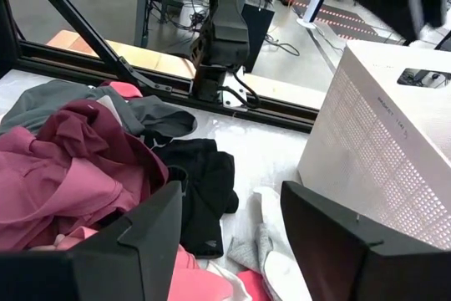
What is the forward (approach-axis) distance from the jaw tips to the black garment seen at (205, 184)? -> About 0.217 m
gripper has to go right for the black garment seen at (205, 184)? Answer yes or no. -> No
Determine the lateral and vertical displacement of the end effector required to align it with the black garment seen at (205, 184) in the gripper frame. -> Left by 0.011 m; down by 0.110 m
